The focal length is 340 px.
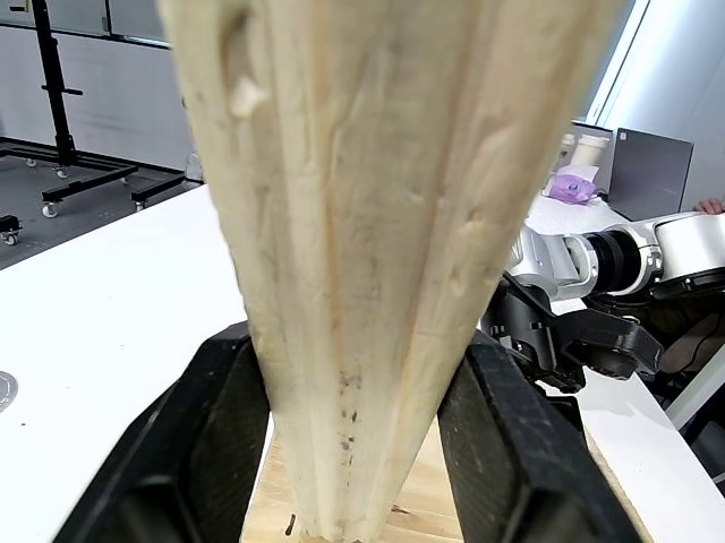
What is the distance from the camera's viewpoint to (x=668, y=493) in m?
0.27

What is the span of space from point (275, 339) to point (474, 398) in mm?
38

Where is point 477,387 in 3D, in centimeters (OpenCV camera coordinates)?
(2.1, 1.6, 6.2)

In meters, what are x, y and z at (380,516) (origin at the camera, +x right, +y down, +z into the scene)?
(0.006, 0.073, 0.114)

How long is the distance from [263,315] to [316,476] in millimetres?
56

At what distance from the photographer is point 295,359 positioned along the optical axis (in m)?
0.07

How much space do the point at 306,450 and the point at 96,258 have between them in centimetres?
38.9

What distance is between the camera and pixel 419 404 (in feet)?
0.24

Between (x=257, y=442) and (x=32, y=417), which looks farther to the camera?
(x=32, y=417)

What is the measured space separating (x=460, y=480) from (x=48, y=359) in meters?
0.31

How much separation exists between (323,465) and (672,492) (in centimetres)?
32.9

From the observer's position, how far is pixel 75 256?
35.8 cm

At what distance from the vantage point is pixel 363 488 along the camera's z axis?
0.314 feet

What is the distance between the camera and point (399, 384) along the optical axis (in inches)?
2.71

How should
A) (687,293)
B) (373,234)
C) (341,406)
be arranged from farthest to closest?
(687,293) → (341,406) → (373,234)

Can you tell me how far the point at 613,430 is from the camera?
31.0cm

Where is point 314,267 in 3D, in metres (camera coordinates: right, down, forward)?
(-0.008, -0.005, 0.053)

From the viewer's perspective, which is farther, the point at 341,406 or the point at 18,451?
the point at 18,451

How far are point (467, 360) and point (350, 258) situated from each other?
0.03 meters

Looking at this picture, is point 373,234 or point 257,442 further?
point 257,442

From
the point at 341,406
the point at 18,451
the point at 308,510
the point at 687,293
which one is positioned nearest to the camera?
the point at 341,406

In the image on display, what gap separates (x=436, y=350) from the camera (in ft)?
0.21

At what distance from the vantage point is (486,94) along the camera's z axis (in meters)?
0.04
